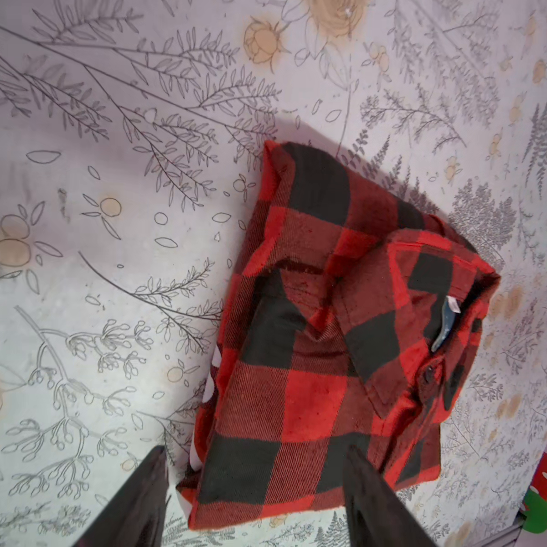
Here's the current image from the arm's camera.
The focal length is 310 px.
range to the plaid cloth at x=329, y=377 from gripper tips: 3.8 inches
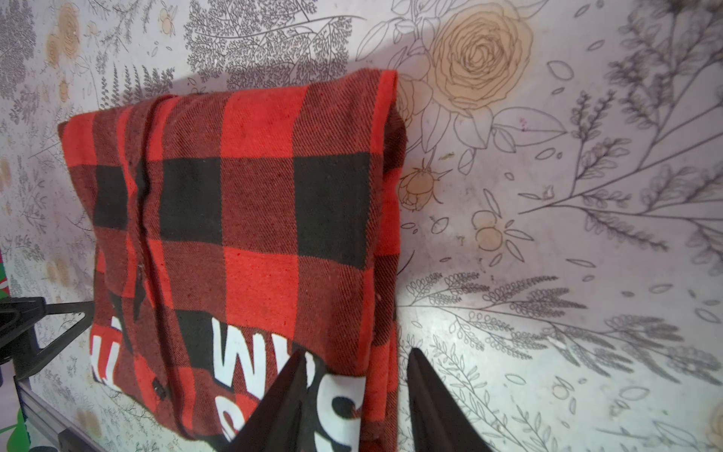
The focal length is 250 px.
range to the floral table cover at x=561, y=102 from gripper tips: 4.8 inches
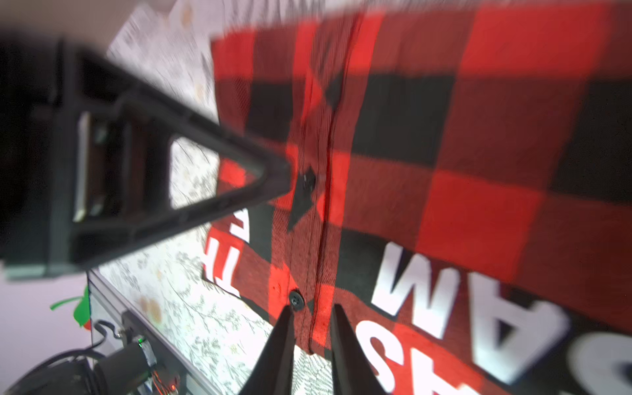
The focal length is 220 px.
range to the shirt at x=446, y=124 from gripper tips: 3.9 inches
